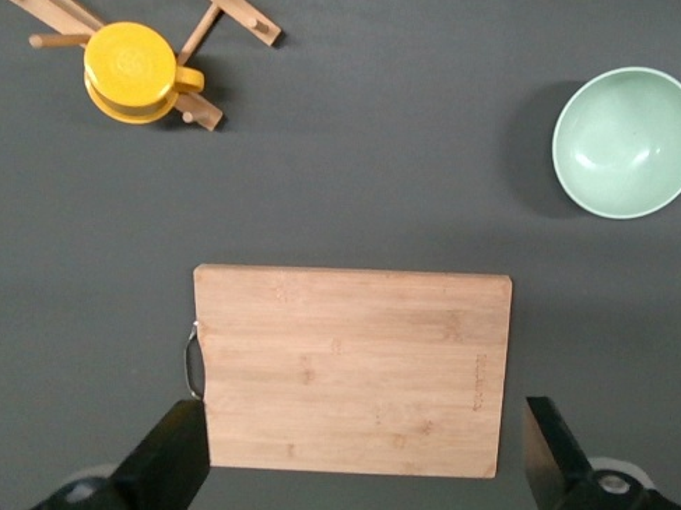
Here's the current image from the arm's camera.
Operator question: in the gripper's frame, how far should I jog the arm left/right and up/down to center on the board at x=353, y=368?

Left by 4.2 centimetres, down by 12.6 centimetres

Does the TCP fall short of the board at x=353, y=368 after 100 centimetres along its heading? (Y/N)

N

